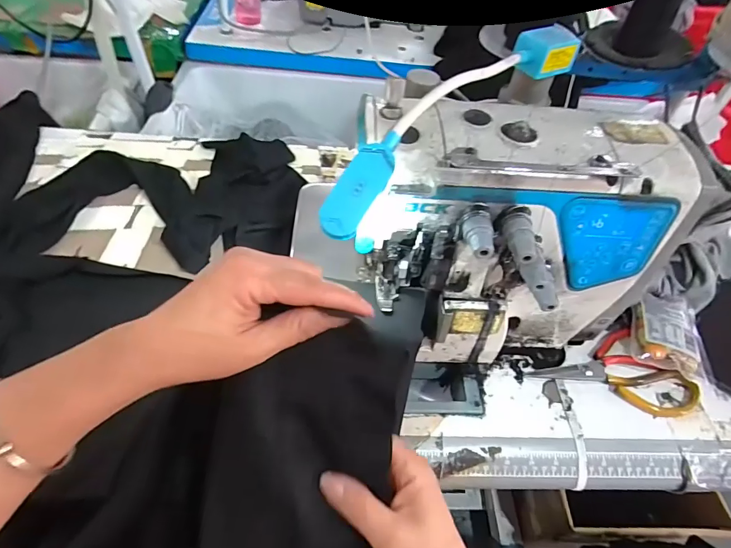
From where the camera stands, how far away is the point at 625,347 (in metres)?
0.481

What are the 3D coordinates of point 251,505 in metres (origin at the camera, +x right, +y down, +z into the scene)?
(-0.079, 0.162, 0.286)

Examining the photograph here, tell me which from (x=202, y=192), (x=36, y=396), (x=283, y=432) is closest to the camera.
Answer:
(x=36, y=396)

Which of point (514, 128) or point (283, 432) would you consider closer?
point (283, 432)

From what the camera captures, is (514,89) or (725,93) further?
(725,93)

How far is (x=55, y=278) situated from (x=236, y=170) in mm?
277

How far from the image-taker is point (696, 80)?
0.530m

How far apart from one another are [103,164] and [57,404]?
1.651ft

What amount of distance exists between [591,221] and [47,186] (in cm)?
69.1

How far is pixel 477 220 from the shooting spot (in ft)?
1.069

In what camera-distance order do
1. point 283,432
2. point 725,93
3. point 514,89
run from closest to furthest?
1. point 283,432
2. point 514,89
3. point 725,93

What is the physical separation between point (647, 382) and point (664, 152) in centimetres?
27.1

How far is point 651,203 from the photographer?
33.4 cm

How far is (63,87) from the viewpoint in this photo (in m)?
0.905

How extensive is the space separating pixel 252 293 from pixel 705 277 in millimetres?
582

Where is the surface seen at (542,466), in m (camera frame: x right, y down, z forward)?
(0.179, 0.195, 0.413)

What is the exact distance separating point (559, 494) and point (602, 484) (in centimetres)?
42.6

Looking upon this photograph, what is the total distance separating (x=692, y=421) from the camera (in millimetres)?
444

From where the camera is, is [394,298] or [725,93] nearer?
[394,298]

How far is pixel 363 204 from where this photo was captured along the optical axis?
294 millimetres

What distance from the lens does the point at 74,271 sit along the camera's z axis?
489 mm

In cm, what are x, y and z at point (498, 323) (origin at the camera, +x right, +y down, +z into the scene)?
(13.1, 4.9, 40.4)

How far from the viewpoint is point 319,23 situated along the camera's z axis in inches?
39.93
